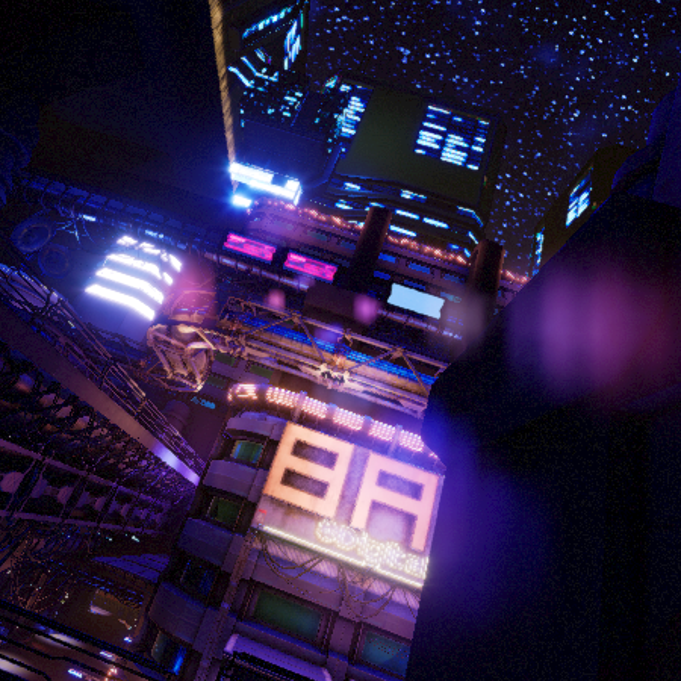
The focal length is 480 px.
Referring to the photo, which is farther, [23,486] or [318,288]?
[318,288]

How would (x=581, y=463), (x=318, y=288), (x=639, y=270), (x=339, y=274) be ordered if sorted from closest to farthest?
(x=639, y=270) < (x=581, y=463) < (x=318, y=288) < (x=339, y=274)

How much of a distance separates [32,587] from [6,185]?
142ft

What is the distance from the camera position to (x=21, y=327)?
1231 centimetres

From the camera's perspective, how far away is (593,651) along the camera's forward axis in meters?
2.36

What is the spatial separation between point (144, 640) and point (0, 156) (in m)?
52.6

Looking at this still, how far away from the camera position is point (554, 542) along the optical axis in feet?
9.65

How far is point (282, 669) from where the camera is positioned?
8842 millimetres

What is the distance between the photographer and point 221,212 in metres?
71.4

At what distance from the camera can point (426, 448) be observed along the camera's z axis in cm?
2428

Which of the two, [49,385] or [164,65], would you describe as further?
[164,65]

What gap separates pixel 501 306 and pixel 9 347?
202 feet

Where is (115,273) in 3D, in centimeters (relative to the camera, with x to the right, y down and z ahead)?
(-2816, -855, 5839)

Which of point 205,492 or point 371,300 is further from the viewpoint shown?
point 371,300

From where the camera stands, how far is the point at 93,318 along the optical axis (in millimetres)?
55336

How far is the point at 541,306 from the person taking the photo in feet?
11.3

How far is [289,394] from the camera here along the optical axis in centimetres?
2458

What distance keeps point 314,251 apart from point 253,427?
44.6 metres

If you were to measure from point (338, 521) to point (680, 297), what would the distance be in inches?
851

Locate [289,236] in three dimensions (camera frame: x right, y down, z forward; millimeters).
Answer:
(-7214, -14578, 65881)

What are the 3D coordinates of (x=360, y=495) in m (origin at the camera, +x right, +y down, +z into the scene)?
(0.82, 6.81, 22.28)

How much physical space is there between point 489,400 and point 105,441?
22666 millimetres

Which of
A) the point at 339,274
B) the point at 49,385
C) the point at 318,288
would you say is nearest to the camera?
the point at 49,385
